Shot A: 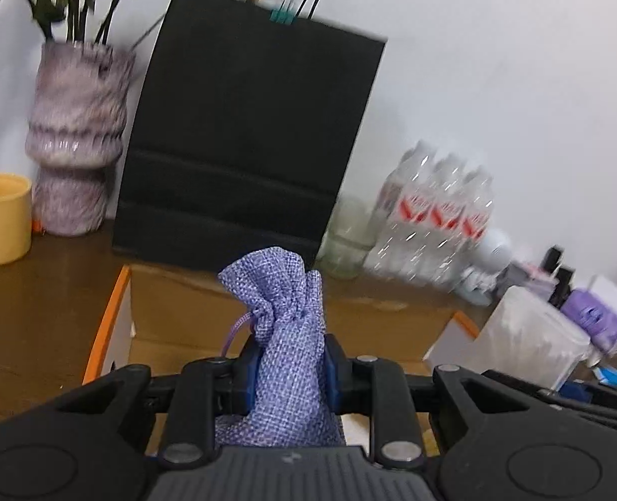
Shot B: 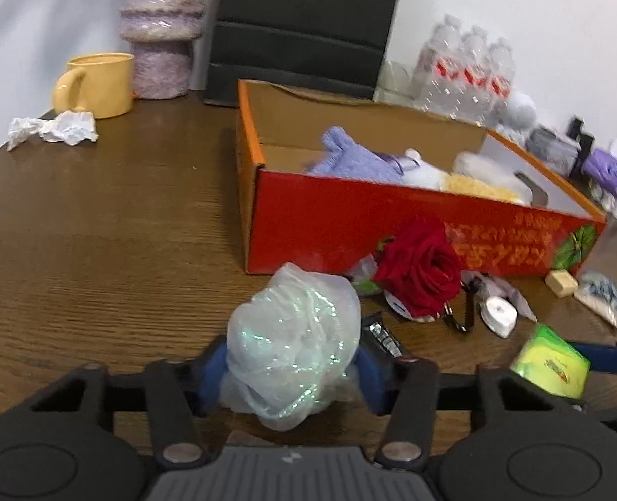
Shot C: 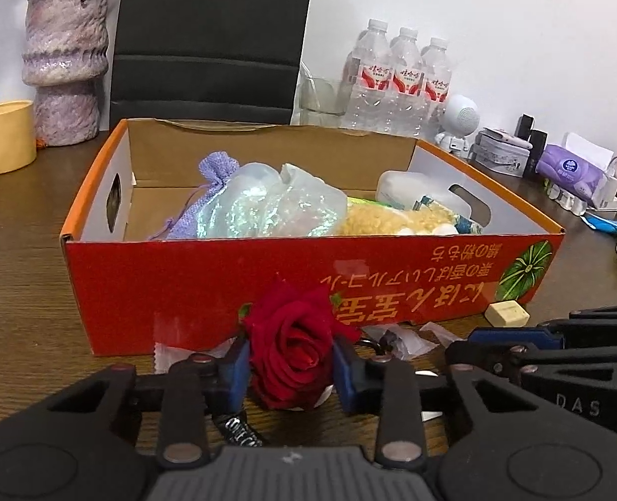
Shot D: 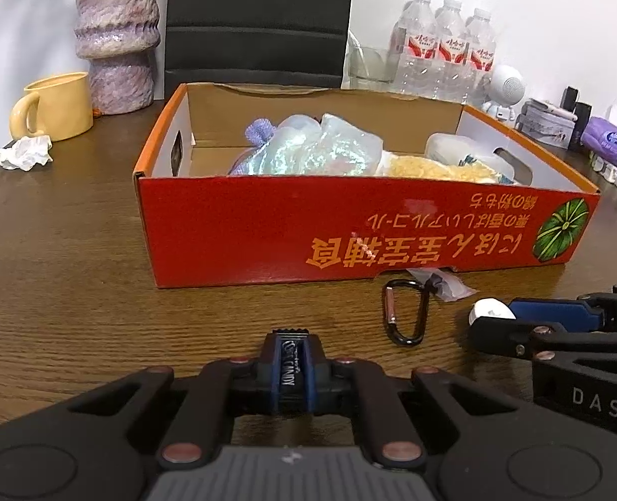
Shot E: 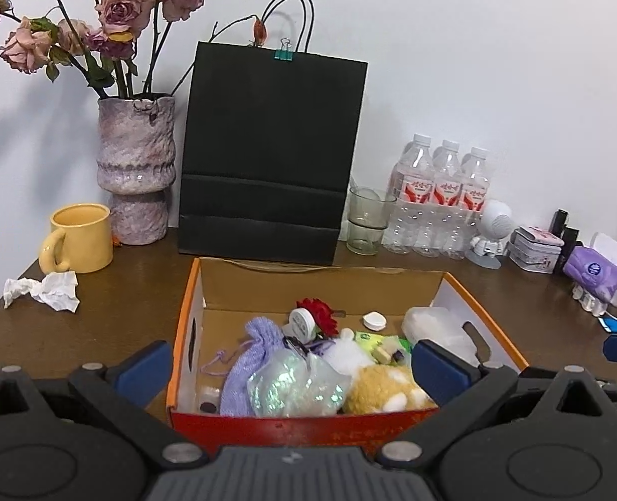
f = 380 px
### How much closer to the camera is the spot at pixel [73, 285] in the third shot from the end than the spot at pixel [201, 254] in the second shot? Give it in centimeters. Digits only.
9.5

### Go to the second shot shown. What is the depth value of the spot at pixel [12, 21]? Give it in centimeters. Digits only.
43.6

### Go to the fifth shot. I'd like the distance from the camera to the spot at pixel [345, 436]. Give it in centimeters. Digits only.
26.0

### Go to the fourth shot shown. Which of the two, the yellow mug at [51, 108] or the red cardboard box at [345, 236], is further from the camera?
yellow mug

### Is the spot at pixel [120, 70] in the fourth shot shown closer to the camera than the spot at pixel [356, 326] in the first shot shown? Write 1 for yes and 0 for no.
0

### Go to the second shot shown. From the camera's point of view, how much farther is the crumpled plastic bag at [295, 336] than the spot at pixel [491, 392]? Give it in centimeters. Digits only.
4.5

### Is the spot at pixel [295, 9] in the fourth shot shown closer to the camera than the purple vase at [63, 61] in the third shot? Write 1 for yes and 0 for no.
0

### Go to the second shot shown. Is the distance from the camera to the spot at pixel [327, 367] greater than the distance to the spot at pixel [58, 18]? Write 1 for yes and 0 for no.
0

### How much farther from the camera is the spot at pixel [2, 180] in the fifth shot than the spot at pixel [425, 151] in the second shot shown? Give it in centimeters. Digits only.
13.5

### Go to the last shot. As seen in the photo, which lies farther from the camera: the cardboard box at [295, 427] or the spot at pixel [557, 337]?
spot at pixel [557, 337]

